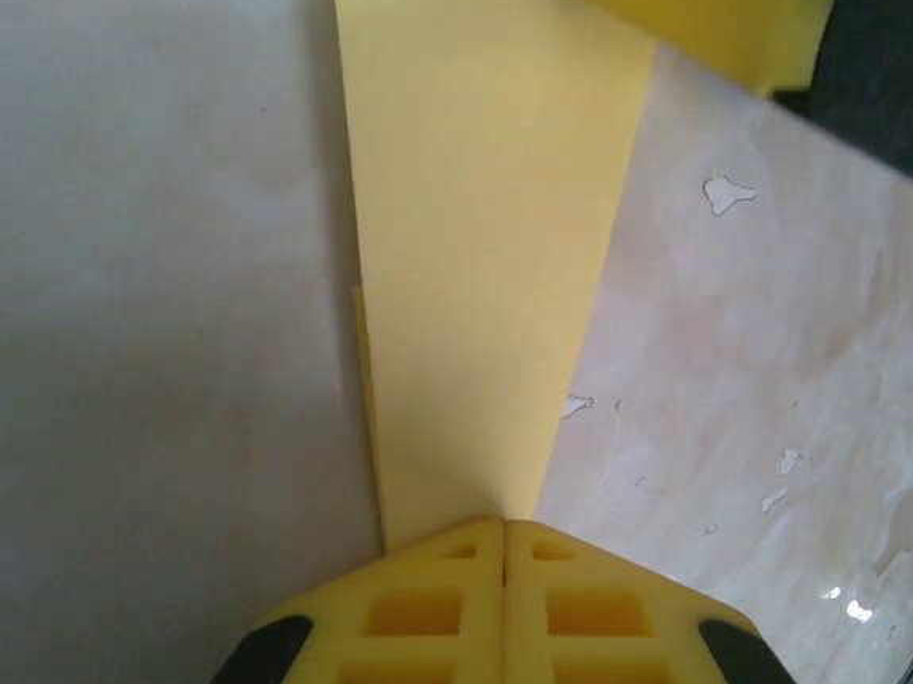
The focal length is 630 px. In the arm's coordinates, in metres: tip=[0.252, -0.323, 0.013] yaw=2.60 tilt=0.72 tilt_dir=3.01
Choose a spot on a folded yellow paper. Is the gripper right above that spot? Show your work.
Folded yellow paper: at (477, 259)
Where the gripper would land: (494, 547)
Offset right in the image: about -0.006 m
Offset up in the image: about 0.044 m
Image right, in the arm's axes = (cos(yaw), sin(yaw)) = (cos(2.60), sin(2.60)) = (-0.857, 0.516)
Image up, in the arm's axes = (-sin(yaw), cos(yaw)) = (-0.516, -0.857)
Move = offset right * image right + offset up * image up = -0.006 * (-0.857, 0.516) + 0.044 * (-0.516, -0.857) = (-0.018, -0.041) m
Target = tip + move = (0.252, -0.323) + (-0.018, -0.041) = (0.234, -0.364) m
Distance to move = sqrt((-0.018)^2 + (-0.041)^2) = 0.045 m
Lined up (within 0.02 m)? 0.045 >= 0.02, so no
